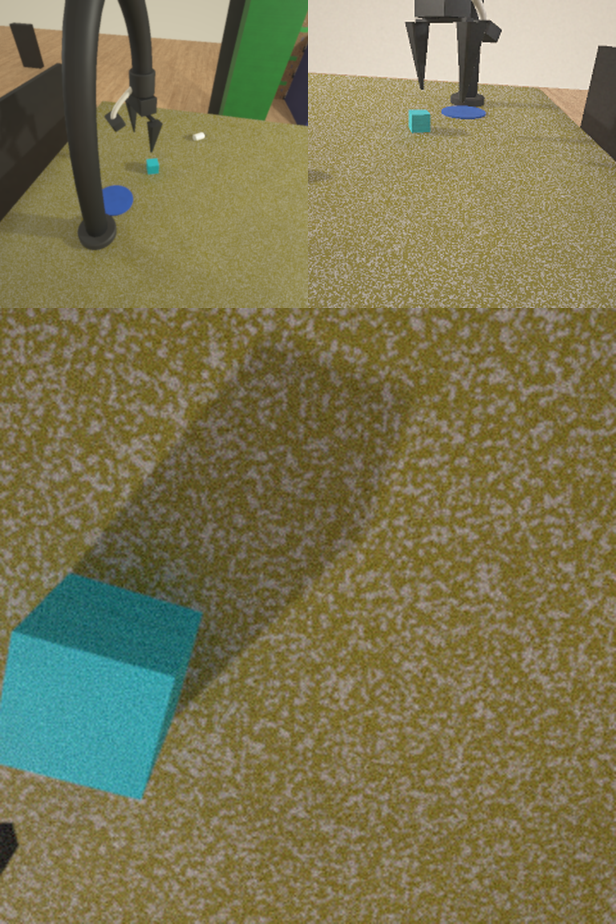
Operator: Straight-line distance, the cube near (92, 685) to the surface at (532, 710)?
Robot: roughly 11.5 centimetres
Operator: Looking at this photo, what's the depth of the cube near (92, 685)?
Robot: roughly 15.1 centimetres
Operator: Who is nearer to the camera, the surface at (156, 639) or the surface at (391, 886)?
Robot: the surface at (156, 639)
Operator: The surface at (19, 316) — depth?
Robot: roughly 15.4 centimetres
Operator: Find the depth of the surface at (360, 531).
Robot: roughly 17.0 centimetres
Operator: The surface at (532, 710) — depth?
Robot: roughly 18.9 centimetres
